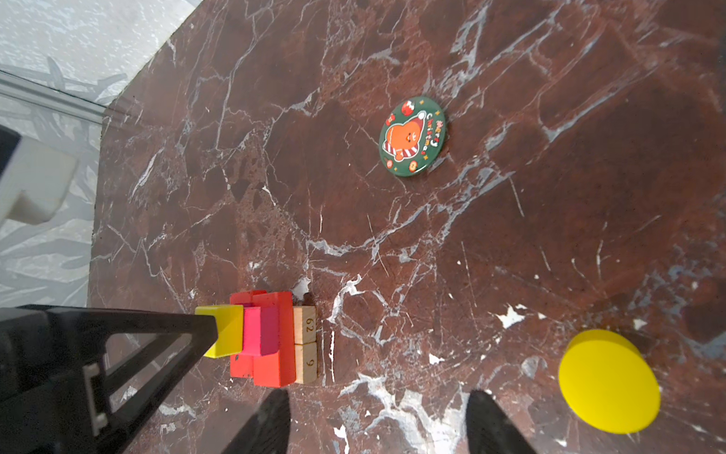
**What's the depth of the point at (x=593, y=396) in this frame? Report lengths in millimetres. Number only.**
114

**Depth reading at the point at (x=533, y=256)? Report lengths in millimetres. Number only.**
157

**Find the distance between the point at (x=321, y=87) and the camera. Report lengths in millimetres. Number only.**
267

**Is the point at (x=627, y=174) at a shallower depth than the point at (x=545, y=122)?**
yes

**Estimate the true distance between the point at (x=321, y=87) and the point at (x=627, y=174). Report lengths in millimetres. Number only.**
221

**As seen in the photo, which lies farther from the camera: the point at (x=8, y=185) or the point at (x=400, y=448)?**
point at (x=400, y=448)

